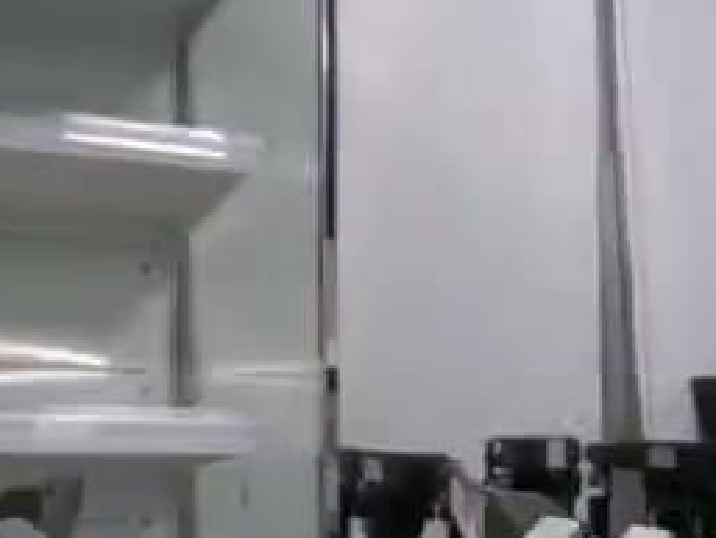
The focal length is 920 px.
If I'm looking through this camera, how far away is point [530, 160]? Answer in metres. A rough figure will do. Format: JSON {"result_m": 2.1}
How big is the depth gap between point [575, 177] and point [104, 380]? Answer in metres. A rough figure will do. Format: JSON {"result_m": 0.8}
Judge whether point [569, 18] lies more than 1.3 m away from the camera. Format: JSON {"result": true}
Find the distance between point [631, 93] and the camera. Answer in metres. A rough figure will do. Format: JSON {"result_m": 2.2}
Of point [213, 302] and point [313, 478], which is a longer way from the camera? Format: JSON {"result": "point [213, 302]"}
